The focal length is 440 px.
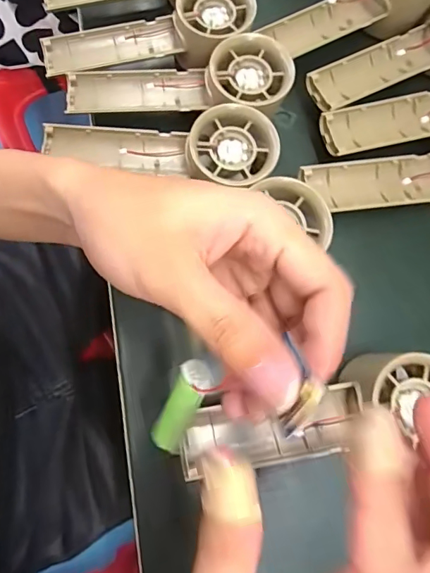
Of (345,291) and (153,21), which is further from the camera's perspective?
(153,21)

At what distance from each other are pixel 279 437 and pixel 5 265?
32.4cm

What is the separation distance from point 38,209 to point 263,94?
0.564 ft

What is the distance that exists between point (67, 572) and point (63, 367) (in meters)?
0.626

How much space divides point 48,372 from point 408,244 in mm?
342

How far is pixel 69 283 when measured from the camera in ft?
1.620

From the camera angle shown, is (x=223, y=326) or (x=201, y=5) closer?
(x=223, y=326)

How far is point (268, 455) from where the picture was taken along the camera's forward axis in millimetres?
284

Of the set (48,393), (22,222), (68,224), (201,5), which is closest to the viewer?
(68,224)

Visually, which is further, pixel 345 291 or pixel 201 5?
pixel 201 5

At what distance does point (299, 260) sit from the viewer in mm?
174

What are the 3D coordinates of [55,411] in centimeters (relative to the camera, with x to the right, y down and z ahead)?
(-16.1, 11.1, 45.7)

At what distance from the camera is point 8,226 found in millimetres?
231

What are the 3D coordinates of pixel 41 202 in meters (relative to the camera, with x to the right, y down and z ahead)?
(-0.085, -0.044, 0.201)

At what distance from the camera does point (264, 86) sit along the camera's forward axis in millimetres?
288

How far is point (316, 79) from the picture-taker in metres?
0.314

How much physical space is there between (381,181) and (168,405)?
0.694 feet

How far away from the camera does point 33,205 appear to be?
0.206m

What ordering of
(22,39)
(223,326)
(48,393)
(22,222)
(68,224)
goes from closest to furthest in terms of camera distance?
1. (223,326)
2. (68,224)
3. (22,222)
4. (48,393)
5. (22,39)

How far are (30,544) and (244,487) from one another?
1.285ft

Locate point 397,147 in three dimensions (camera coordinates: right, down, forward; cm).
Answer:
(12.5, -10.3, 31.2)

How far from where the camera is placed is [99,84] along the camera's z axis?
0.961ft

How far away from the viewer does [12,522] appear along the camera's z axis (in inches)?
17.03
